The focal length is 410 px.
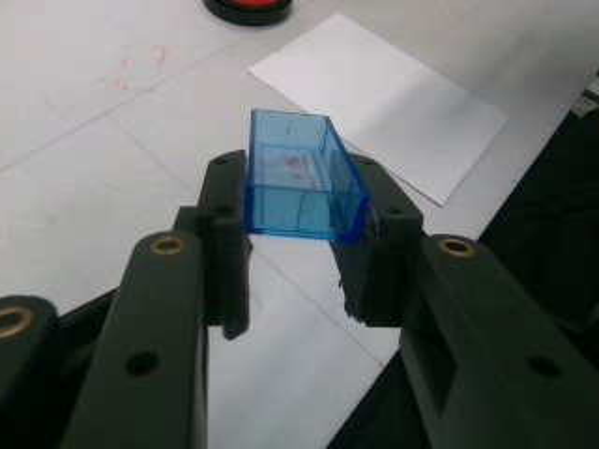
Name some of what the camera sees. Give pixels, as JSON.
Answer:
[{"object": "clear blue cap", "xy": [300, 176]}]

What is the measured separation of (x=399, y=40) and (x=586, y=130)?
19.5 cm

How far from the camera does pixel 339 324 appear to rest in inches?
7.44

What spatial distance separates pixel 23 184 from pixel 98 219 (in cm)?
4.4

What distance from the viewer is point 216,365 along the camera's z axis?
167 millimetres

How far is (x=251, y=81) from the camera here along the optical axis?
26.1cm

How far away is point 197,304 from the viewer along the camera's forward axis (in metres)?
0.06

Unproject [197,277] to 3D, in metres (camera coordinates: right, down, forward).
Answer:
(-0.018, 0.009, 0.068)

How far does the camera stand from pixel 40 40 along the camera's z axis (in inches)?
9.56

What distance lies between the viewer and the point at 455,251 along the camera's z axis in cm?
8.5

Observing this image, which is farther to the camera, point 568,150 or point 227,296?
point 568,150

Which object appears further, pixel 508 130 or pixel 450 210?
pixel 508 130

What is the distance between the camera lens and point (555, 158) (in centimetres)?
30.1

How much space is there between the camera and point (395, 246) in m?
0.09

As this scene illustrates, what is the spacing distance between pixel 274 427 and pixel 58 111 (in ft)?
0.66

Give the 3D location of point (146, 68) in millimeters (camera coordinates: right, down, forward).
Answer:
(-97, -99, 249)

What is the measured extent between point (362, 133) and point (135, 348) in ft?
0.73

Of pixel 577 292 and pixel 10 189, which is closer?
pixel 10 189
